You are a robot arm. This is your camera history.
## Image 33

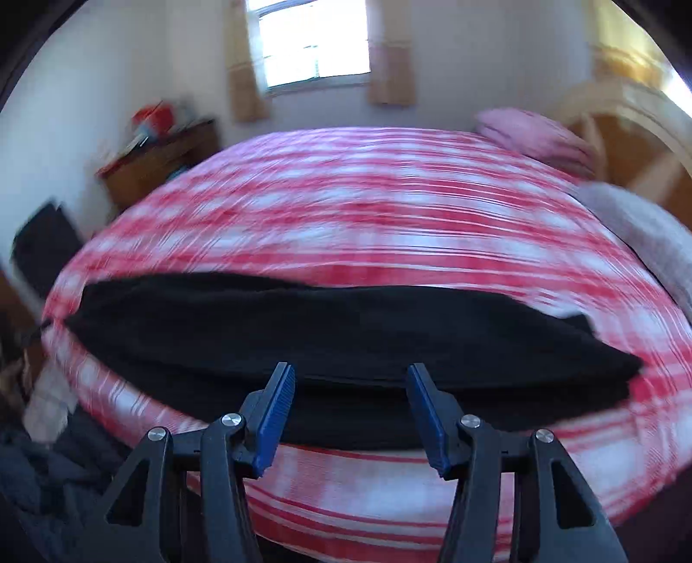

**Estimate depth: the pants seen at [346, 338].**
0.226 meters

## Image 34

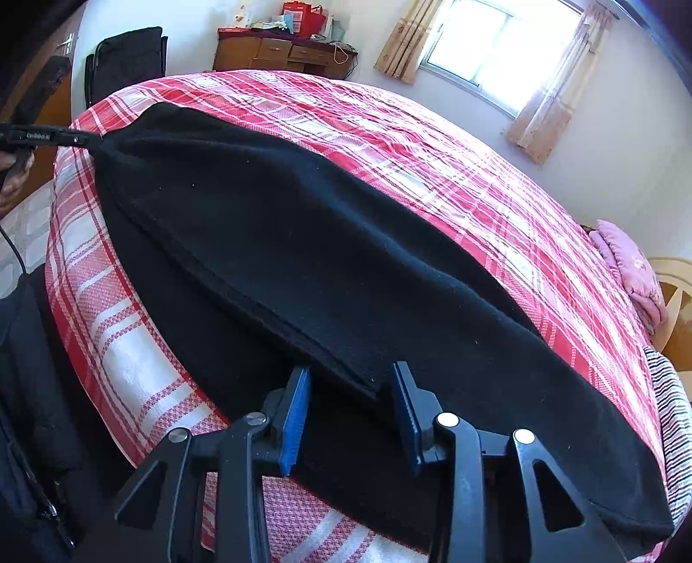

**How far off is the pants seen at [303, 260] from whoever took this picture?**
0.147 meters

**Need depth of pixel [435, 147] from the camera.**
0.478 meters

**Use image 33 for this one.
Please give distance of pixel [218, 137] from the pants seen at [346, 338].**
2.812 meters

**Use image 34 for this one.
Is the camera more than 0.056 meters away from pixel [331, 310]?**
Yes

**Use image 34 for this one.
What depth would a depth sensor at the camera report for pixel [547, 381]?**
0.140 meters

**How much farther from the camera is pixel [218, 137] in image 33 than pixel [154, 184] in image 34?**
1.942 meters

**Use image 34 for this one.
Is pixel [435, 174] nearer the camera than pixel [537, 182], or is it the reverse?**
Pixel [435, 174]

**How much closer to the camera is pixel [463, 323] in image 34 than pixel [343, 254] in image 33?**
0.206 meters

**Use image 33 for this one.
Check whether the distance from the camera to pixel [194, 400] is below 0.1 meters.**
No

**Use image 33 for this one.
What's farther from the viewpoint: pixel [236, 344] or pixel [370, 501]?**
Pixel [236, 344]

